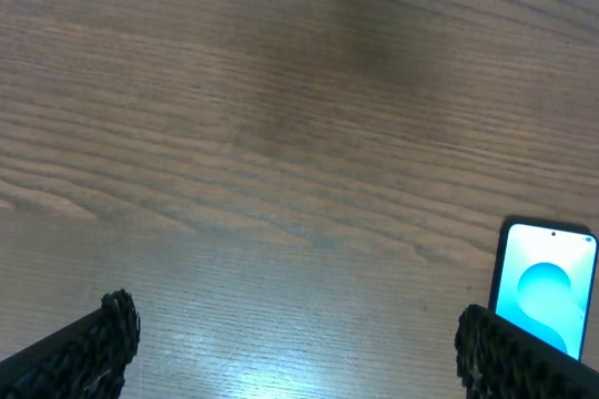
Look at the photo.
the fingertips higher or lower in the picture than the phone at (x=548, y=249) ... lower
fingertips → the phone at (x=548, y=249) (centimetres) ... 26
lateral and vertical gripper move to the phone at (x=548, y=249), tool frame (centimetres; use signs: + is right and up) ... [19, -8]
